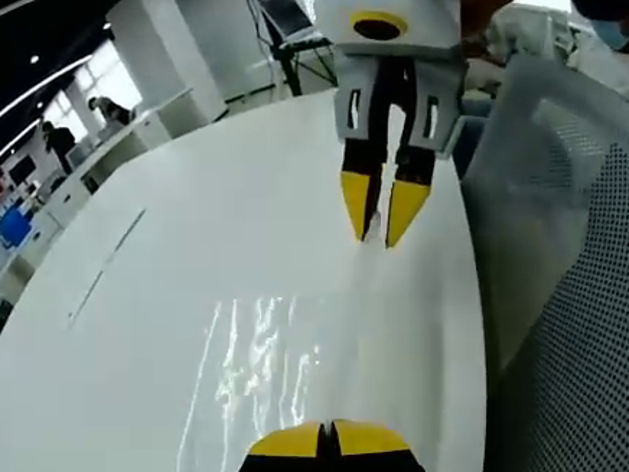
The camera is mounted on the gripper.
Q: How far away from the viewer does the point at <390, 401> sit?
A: About 18.0 centimeters.
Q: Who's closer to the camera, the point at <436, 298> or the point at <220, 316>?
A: The point at <436, 298>.
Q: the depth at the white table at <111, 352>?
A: About 30.2 centimeters.
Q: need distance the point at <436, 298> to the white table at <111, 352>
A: About 37.4 centimeters.
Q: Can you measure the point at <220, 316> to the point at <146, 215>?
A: About 38.4 centimeters.
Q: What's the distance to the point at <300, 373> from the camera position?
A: About 21.7 centimeters.
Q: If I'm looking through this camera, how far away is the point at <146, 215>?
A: About 55.4 centimeters.
